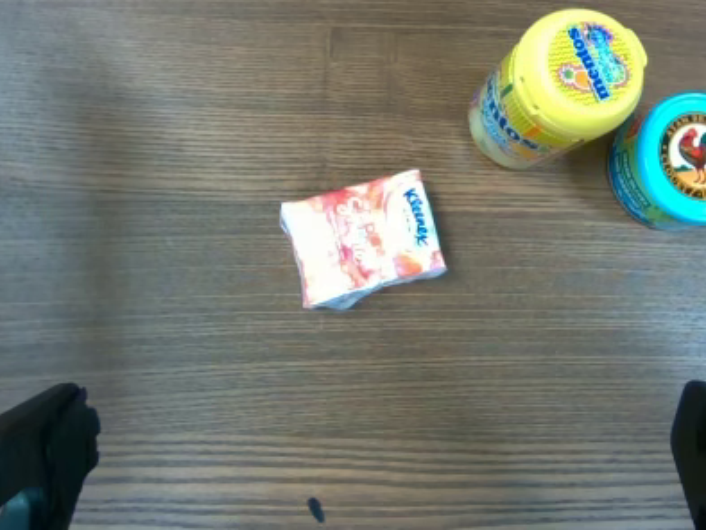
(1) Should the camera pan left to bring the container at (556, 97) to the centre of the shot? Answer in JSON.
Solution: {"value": "no"}
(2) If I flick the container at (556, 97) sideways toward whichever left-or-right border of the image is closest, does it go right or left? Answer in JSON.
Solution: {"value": "right"}
